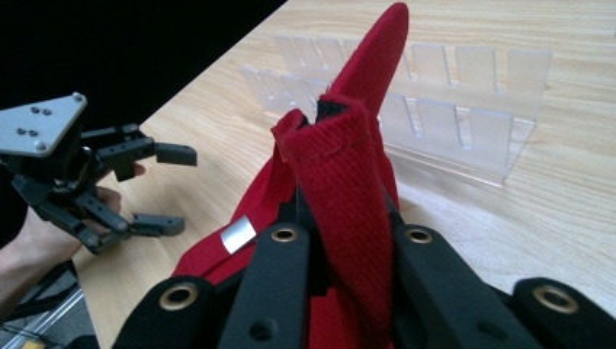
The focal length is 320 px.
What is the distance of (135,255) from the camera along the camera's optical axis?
0.35m

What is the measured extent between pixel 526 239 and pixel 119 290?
0.37 m

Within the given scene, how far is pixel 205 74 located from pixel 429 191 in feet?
1.50

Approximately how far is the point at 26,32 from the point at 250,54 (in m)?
0.54

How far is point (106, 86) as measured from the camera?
813 millimetres

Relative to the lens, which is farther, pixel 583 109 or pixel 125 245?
pixel 125 245

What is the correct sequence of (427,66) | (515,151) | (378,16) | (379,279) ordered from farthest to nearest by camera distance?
(378,16) > (427,66) > (515,151) > (379,279)

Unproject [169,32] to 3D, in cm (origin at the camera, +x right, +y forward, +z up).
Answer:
(-37.5, 85.3, 38.4)

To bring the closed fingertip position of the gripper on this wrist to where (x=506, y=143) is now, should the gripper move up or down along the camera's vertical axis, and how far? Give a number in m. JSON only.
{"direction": "up", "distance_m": 0.027}

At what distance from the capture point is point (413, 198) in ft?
0.86

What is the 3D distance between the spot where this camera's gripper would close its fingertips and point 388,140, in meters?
0.21

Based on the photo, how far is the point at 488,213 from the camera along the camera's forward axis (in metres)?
0.23

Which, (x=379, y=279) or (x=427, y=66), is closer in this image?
(x=379, y=279)

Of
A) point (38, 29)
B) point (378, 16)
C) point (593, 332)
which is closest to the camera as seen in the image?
point (593, 332)

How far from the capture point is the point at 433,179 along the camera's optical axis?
265 millimetres

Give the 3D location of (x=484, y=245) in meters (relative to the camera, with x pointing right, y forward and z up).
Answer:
(0.123, 0.219, -0.049)

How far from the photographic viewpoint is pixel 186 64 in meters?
0.91

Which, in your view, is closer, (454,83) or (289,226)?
(289,226)

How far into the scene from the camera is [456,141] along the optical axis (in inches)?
9.56

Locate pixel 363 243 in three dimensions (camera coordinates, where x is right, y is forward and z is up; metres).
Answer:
(0.013, 0.071, -0.016)

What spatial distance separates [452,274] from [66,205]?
0.28m

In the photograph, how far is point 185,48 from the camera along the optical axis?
894mm

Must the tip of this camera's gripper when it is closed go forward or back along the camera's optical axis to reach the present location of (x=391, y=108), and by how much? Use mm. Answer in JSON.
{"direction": "forward", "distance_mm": 147}

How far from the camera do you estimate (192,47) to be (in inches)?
35.56

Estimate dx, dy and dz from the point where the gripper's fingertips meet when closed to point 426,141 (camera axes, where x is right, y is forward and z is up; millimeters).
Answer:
(92, 156, 34)

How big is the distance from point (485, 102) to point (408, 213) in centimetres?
12.3

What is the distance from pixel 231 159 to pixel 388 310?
1.102 feet
